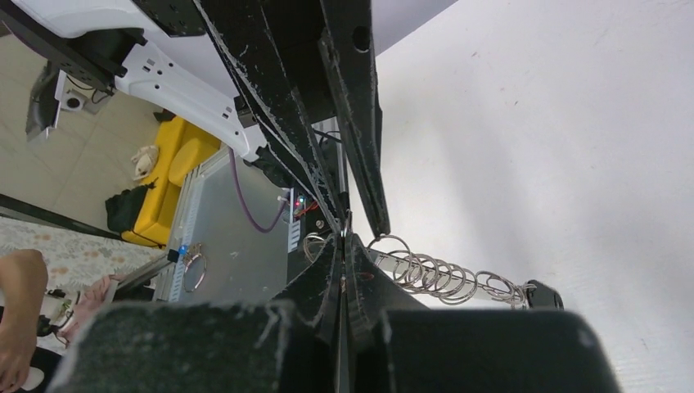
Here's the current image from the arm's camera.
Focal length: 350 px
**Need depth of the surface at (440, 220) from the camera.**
44.5 cm from the camera.

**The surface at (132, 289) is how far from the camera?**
The depth is 92.0 cm.

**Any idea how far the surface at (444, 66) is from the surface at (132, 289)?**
Roughly 92.0 cm in a straight line.

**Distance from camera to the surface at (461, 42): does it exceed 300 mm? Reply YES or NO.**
YES.

